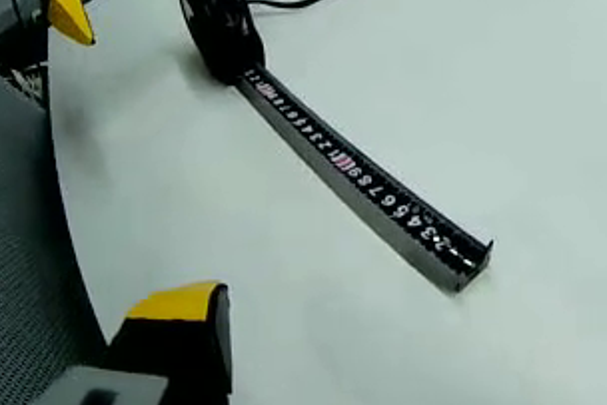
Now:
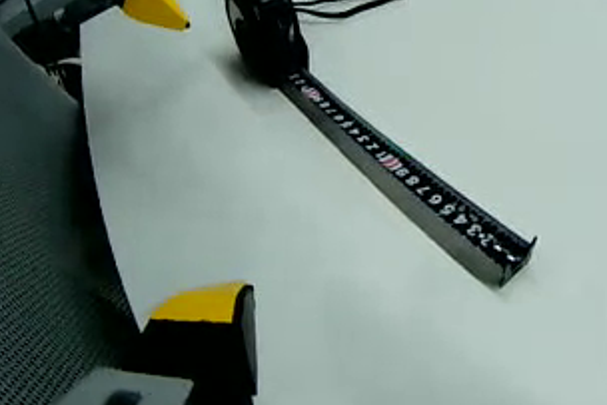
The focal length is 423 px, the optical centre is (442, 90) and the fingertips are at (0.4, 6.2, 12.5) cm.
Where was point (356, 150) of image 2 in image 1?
[309, 149]
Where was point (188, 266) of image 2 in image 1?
[151, 274]
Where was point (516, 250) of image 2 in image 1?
[472, 254]
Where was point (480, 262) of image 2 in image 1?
[434, 267]
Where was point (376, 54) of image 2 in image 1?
[336, 44]
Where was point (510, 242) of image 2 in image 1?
[466, 246]
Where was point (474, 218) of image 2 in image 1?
[428, 220]
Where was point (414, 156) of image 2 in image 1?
[366, 154]
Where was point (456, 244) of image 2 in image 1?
[409, 248]
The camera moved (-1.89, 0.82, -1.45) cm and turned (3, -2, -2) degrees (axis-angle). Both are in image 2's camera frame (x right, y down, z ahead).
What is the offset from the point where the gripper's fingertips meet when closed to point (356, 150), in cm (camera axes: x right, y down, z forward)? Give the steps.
Match in image 1: (309, 149)
Lens distortion: too large to triangulate
Depth by eye ≈ 26.5 cm
Right of the camera = (x − centre x) × depth ÷ focal length = (356 − 442) × 26.5 ÷ 423 = -5.4 cm
Down from the camera = (y − centre y) × depth ÷ focal length = (150 − 90) × 26.5 ÷ 423 = 3.8 cm
From the fingertips = (right, down, depth) − fingertips = (-5.4, 3.8, 26.5) − (0.4, 6.2, 12.5) = (-5.8, -2.4, 14.0) cm
Would closing now pinch that exact spot? no
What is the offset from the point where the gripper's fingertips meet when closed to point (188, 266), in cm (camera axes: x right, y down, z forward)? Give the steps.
Match in image 1: (151, 274)
Lens distortion: too large to triangulate
Depth by eye ≈ 19.8 cm
Right of the camera ≈ -14.7 cm
Down from the camera ≈ 10.2 cm
From the fingertips = (right, down, depth) − fingertips = (-14.7, 10.2, 19.8) − (0.4, 6.2, 12.5) = (-15.1, 4.0, 7.3) cm
Would closing now pinch that exact spot? no
